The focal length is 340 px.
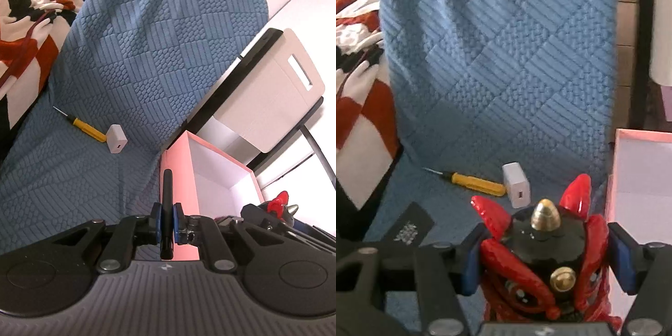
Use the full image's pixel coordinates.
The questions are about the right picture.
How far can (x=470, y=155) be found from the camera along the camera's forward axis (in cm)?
56.6

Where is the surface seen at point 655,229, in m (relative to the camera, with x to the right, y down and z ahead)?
(0.218, 0.092, 0.447)

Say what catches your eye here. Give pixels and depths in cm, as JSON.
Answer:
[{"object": "small black card", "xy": [412, 229], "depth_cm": 52.5}, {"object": "blue quilted cover", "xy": [495, 27], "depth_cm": 44.4}]

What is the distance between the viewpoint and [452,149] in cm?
56.9

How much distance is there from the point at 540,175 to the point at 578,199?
42.1cm

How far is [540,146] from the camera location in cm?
52.1

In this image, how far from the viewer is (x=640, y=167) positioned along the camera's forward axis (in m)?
0.466

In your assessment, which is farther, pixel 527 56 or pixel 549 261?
pixel 527 56

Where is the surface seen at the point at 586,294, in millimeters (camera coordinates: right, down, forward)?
(27, 44, 108)

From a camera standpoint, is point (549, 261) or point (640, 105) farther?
point (640, 105)

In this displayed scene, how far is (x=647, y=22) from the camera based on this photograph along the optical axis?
0.375m

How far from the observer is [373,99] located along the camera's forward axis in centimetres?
56.5

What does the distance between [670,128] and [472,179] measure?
0.848 metres

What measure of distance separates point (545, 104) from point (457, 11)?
0.619 ft

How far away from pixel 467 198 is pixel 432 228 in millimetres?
81

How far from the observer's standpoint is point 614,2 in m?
0.373

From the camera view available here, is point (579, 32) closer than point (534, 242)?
No

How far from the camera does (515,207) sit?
53.4 cm
